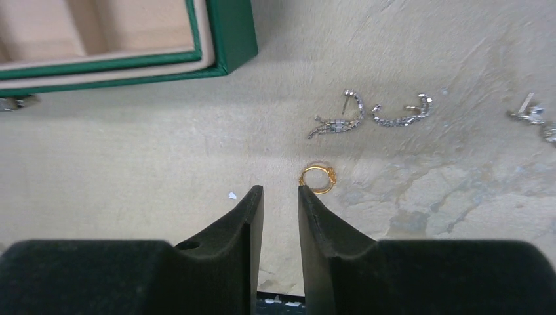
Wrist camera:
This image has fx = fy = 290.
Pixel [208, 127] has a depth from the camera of 17.7 centimetres.
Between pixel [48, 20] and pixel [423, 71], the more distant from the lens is pixel [423, 71].
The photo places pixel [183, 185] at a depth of 19.9 centimetres.
